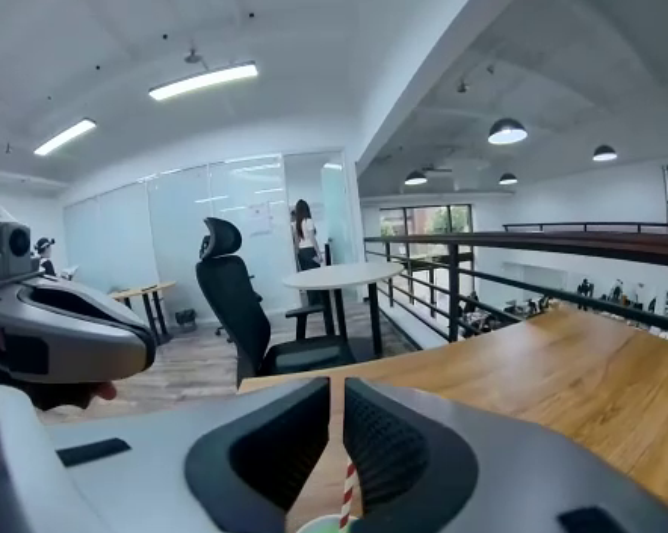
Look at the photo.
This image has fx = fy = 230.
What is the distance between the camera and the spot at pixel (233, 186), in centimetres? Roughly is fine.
~323 centimetres
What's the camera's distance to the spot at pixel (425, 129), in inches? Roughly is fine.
~177 inches
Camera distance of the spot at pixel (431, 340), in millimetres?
~1845 millimetres
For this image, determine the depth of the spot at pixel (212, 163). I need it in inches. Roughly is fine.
~123 inches
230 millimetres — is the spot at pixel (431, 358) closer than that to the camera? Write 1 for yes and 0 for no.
0
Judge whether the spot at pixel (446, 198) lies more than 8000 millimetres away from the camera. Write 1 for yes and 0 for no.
0
